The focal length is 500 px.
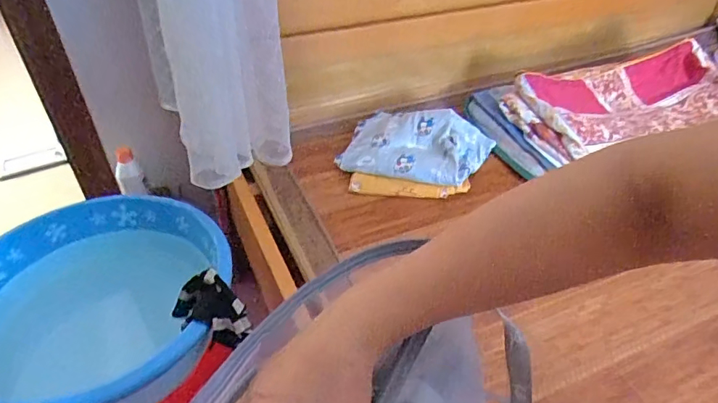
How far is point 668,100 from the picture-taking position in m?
1.058

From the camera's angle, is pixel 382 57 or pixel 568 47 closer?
pixel 382 57

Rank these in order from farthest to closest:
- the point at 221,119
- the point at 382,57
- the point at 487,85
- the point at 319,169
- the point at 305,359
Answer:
the point at 487,85 > the point at 382,57 > the point at 319,169 > the point at 221,119 > the point at 305,359

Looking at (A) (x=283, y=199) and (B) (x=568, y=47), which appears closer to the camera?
(A) (x=283, y=199)

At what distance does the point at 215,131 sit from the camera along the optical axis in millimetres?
725

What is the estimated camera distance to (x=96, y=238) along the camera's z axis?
82.2 cm

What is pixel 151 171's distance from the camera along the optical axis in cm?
119.4

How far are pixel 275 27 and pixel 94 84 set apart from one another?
58.8cm

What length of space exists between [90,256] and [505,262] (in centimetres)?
74.5

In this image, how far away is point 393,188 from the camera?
2.930 ft

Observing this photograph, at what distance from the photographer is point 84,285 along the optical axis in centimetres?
81.9

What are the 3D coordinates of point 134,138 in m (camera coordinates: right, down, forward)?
(-0.512, -0.145, 1.129)

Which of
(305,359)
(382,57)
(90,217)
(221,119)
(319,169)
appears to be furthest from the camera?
(382,57)

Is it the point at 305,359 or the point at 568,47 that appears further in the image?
the point at 568,47

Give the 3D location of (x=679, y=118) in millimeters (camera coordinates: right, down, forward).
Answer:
(664, -172, 1024)

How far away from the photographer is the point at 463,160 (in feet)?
3.083

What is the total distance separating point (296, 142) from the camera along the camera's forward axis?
104.3 centimetres

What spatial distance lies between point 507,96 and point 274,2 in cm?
57.6

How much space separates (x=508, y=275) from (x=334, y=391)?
126 mm

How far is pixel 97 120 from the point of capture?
109.7cm

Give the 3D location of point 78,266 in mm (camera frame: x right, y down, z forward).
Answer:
(-459, 106, 811)

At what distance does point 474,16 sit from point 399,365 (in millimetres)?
976

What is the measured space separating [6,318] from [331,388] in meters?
0.683
